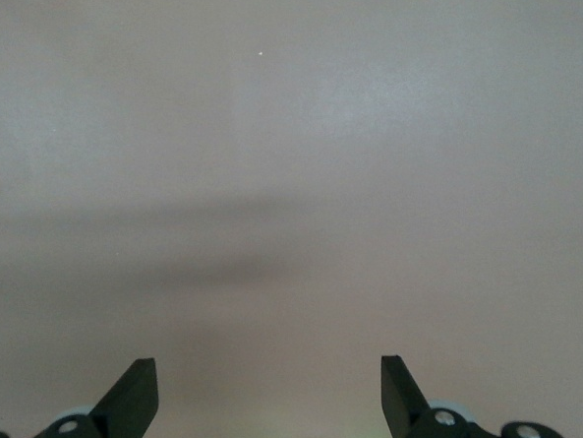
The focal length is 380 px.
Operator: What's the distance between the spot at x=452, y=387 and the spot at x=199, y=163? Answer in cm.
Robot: 56.8 centimeters
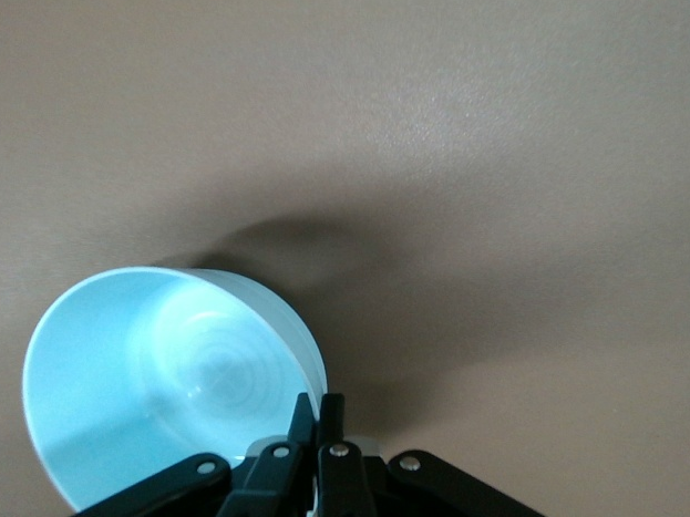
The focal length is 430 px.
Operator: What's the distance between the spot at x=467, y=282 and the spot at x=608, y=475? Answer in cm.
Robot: 11.5 centimeters
